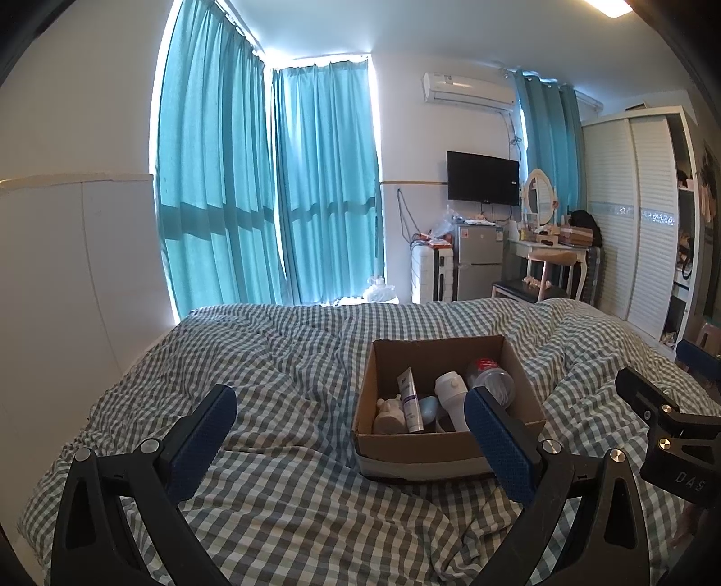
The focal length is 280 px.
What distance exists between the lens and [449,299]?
6.913ft

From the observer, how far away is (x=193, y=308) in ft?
3.893

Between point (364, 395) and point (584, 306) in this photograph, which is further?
point (584, 306)

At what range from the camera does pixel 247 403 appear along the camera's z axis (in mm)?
365

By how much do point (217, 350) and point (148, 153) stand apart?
0.776 m

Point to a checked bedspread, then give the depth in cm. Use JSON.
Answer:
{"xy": [293, 361], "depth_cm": 55.6}

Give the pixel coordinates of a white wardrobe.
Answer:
(631, 217)

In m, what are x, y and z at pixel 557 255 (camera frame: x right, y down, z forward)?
(1.240, -0.318, 1.295)

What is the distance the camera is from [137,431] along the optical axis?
34.5cm

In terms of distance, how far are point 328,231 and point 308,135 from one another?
3.069ft

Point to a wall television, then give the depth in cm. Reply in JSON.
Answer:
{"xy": [482, 178], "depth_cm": 207.0}

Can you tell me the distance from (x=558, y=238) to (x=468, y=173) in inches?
40.93

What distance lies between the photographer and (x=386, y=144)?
211.2 centimetres

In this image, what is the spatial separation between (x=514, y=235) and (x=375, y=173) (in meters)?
1.384

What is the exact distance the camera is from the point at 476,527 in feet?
0.703

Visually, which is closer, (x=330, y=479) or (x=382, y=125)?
(x=330, y=479)

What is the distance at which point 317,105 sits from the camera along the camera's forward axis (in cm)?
204.7

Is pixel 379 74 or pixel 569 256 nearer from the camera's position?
pixel 569 256

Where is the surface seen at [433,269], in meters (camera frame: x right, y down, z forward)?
(0.634, -0.297, 2.028)

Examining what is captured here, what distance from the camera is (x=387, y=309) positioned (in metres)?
0.770
